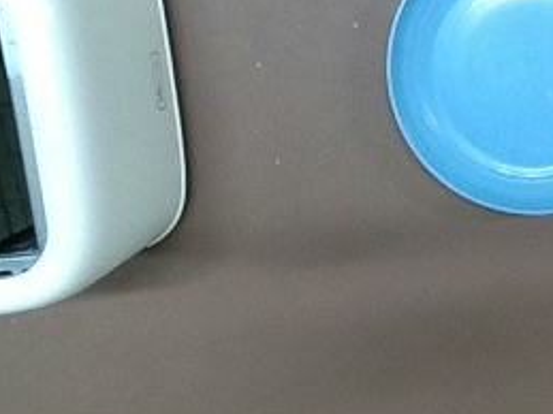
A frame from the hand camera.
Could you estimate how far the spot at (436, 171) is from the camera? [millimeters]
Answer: That's 550 mm.
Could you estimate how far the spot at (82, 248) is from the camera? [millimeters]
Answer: That's 464 mm.
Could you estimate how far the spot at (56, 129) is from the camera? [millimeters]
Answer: That's 448 mm.
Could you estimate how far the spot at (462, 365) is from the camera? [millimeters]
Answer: That's 600 mm.
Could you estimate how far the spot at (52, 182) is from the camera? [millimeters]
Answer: That's 452 mm.
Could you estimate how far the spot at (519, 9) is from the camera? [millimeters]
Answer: That's 529 mm.
